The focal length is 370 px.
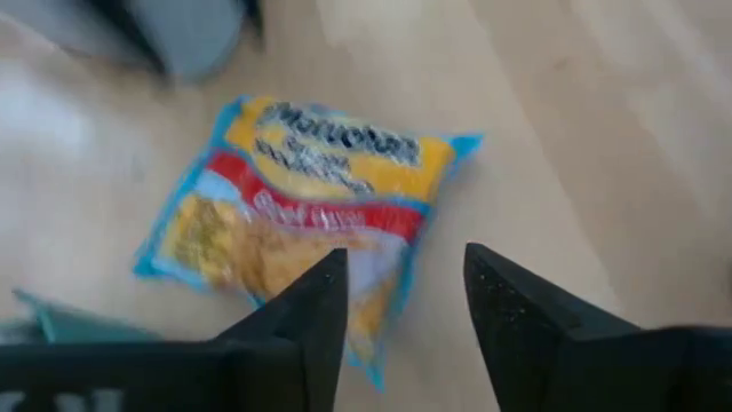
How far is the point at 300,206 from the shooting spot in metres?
0.181

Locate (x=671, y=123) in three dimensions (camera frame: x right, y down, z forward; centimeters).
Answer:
(15.2, -4.1, 18.3)

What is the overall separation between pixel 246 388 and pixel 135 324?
0.208 meters

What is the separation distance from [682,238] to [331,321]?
0.171 metres

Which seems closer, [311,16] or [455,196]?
[455,196]

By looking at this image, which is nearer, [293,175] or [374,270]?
[374,270]

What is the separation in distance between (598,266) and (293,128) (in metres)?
0.164

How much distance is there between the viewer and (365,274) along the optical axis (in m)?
0.166

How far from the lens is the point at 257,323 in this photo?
0.065 metres

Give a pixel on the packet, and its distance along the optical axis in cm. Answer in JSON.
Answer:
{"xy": [302, 218], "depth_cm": 17.9}

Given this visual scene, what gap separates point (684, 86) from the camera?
0.188m

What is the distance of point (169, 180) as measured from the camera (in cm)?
23.6

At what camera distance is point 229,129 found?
21.5 cm

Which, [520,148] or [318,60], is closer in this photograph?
[520,148]

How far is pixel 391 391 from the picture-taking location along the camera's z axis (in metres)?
0.169

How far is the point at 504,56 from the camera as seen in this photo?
0.707 feet

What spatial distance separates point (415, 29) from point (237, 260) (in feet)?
0.576

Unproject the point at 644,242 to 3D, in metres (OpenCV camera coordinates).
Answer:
(0.127, 0.016, 0.168)
